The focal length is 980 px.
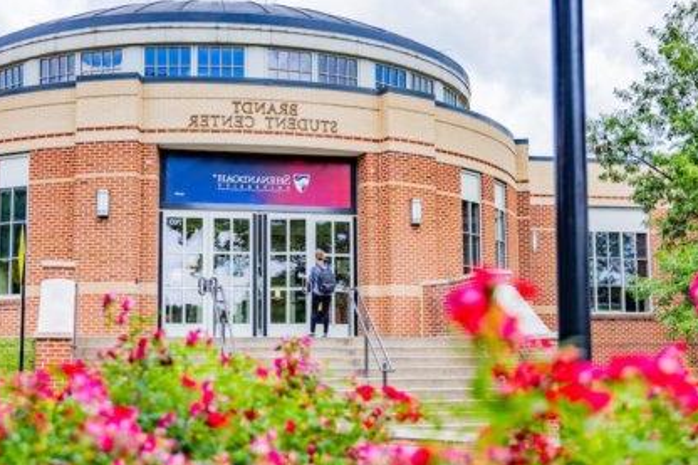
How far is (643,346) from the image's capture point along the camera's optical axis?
27443mm

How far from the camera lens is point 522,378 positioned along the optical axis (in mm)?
3078

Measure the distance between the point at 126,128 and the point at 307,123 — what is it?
12.4ft

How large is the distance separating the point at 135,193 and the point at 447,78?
14316mm

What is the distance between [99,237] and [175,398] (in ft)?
52.2

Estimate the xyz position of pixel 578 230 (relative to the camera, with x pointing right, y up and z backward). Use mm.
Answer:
(962, 6, -4126)

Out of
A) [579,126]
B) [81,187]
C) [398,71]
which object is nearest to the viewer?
[579,126]

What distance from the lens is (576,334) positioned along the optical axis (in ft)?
13.2

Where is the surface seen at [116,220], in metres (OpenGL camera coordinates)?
(-4.71, 0.24, -19.69)

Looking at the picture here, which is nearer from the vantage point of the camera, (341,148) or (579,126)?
(579,126)

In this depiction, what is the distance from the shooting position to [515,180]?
25760 millimetres

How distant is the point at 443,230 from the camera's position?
21.8m

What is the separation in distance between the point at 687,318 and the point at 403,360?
737cm

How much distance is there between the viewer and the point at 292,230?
21051mm

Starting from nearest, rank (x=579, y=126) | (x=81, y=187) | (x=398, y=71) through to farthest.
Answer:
(x=579, y=126)
(x=81, y=187)
(x=398, y=71)

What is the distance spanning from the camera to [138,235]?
1980 centimetres

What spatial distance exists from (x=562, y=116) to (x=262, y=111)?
1667cm

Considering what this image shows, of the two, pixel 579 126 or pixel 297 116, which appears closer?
pixel 579 126

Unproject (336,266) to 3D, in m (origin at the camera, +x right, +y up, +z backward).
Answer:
(-0.27, -0.73, -21.17)

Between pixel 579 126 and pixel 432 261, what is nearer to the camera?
pixel 579 126

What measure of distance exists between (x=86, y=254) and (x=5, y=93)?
4.35m

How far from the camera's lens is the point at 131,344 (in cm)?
489

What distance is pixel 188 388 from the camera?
4.31m
